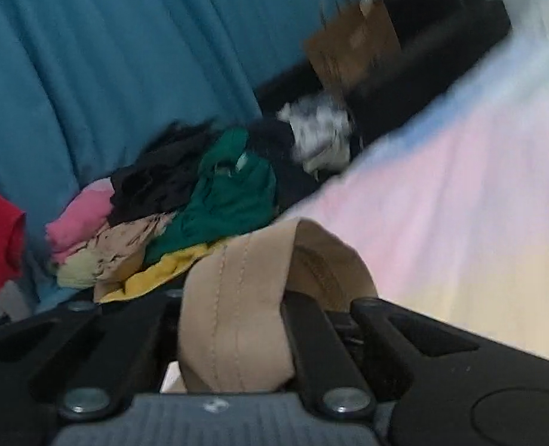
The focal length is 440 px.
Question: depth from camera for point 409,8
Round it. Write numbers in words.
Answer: One hundred thirty-one centimetres

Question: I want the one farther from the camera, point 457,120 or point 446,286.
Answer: Point 457,120

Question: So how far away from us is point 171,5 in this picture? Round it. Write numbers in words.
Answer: One hundred thirty-five centimetres

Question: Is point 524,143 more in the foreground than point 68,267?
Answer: Yep

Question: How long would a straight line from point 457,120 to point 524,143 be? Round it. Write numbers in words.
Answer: Thirteen centimetres

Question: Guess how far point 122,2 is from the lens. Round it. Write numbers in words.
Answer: One hundred twenty-five centimetres

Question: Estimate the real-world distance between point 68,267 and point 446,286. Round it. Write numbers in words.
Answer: One hundred four centimetres

